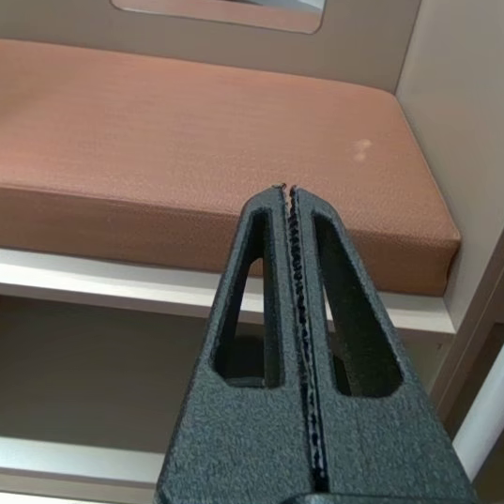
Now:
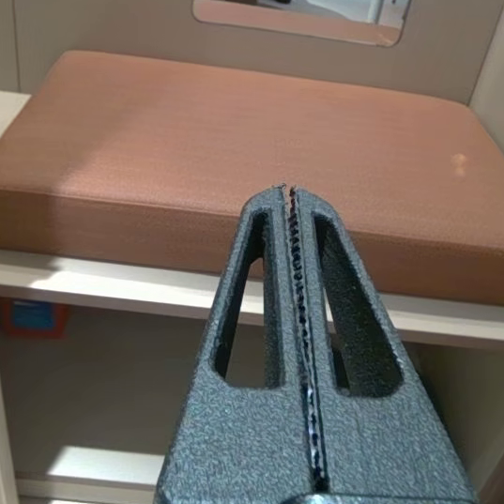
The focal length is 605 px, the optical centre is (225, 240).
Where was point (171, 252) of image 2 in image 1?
[52, 236]
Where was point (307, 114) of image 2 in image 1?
[217, 101]
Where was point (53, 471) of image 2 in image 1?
out of view
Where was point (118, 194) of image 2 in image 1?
out of view
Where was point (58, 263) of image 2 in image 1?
out of view
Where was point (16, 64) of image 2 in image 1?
out of view
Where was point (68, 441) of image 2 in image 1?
out of view
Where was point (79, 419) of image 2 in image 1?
out of view
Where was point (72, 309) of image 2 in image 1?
out of view
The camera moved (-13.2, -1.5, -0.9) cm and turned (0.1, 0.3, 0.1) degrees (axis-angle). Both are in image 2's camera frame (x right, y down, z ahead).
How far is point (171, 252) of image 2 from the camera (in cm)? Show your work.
In image 1: (52, 236)
Lens distortion: small
With the camera's turn undone = (52, 236) rotated by (-0.1, -0.3, -0.1) degrees = (49, 237)
Disparity in x = 49 - 171 = -122 px
Pixels from centre = 49 - 225 = -176 px
Depth = (focal length * move right - pixels from centre * move ahead) / disparity = (605 * (-13.2) - (-176) * (-0.9)) / (-122) = (-7986 - 158.4) / (-122) = -8144.4 / (-122) = 66.8 cm
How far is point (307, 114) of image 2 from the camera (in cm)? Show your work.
In image 1: (217, 101)
Lens distortion: small
With the camera's turn undone = (217, 101) rotated by (-0.1, -0.3, -0.1) degrees = (214, 102)
Disparity in x = 214 - 307 = -93 px
Pixels from centre = 214 - 225 = -11 px
Depth = (focal length * move right - pixels from centre * move ahead) / disparity = (605 * (-13.2) - (-11) * (-0.9)) / (-93) = (-7986 - 9.9) / (-93) = -7995.9 / (-93) = 86.0 cm
